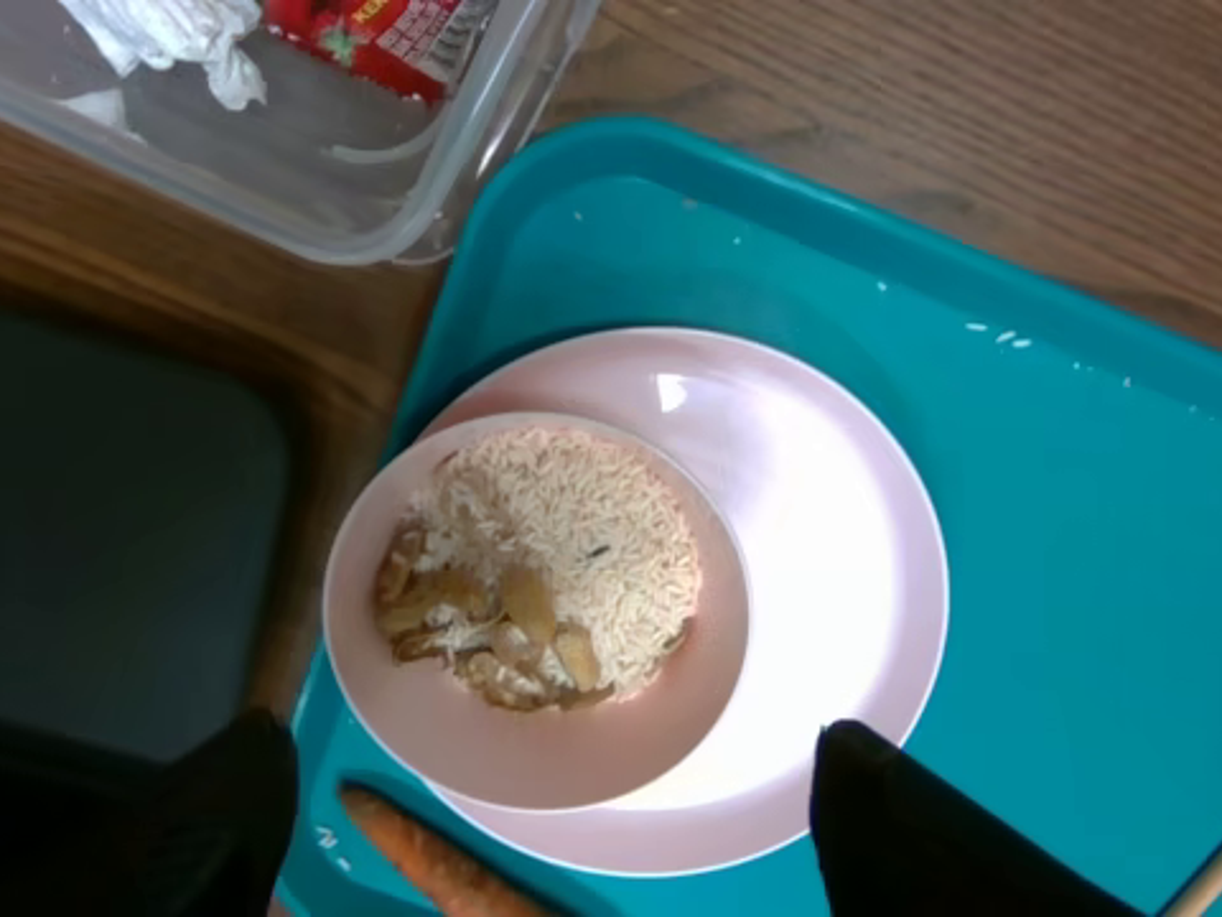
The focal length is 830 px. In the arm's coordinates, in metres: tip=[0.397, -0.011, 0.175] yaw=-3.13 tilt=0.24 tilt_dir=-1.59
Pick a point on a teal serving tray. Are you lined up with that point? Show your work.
Teal serving tray: at (1146, 480)
Where the gripper would land: (549, 456)
Gap right in the picture ≈ 0.198 m
Gap up in the picture ≈ -0.008 m
Picture right, in the arm's axes = (cos(yaw), sin(yaw)) = (cos(-3.13), sin(-3.13)) = (-1.000, -0.012)
Picture up, in the arm's axes = (-sin(yaw), cos(yaw)) = (0.012, -1.000)
Move = gap right × picture right + gap up × picture up = 0.198 × (-1.000, -0.012) + (-0.008) × (0.012, -1.000) = (-0.198, 0.006) m
Goal = tip + move = (0.397, -0.011) + (-0.198, 0.006) = (0.199, -0.005) m
Length of the move = √((-0.198)² + 0.006²) = 0.198 m
Lined up (within 0.02 m)? 0.198 ≥ 0.02, so no
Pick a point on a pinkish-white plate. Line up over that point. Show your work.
Pinkish-white plate: at (785, 447)
Where the gripper would land: (549, 456)
Gap right in the picture ≈ 0.074 m
Gap up in the picture ≈ 0.002 m
Picture right, in the arm's axes = (cos(yaw), sin(yaw)) = (cos(-3.13), sin(-3.13)) = (-1.000, -0.012)
Picture up, in the arm's axes = (-sin(yaw), cos(yaw)) = (0.012, -1.000)
Move = gap right × picture right + gap up × picture up = 0.074 × (-1.000, -0.012) + 0.002 × (0.012, -1.000) = (-0.074, -0.003) m
Goal = tip + move = (0.397, -0.011) + (-0.074, -0.003) = (0.323, -0.014) m
Length of the move = √((-0.074)² + (-0.003)²) = 0.074 m
Lined up to begin with (within 0.02 m)? 0.074 ≥ 0.02, so no
